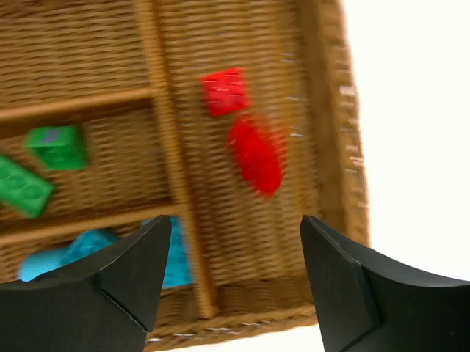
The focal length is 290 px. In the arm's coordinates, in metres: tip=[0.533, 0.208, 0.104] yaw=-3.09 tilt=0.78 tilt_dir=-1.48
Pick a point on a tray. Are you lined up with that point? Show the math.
Tray: pixel (332, 110)
Spot straight below the gripper: (240, 194)
Error right in the picture: about 0.065 m
Error up in the picture: about 0.066 m
Picture right, in the arm's axes = (cos(yaw), sin(yaw)) = (cos(-3.09), sin(-3.09)) = (-0.999, -0.052)
Picture up, in the arm's axes = (-sin(yaw), cos(yaw)) = (0.052, -0.999)
Move = error right * picture right + error up * picture up = 0.065 * (-0.999, -0.052) + 0.066 * (0.052, -0.999) = (-0.062, -0.069) m
New position = tip + move = (0.533, 0.208) + (-0.062, -0.069) = (0.471, 0.139) m
Length of the move = sqrt((-0.062)^2 + (-0.069)^2) = 0.093 m
Lined up (within 0.02 m)? 0.093 >= 0.02, so no
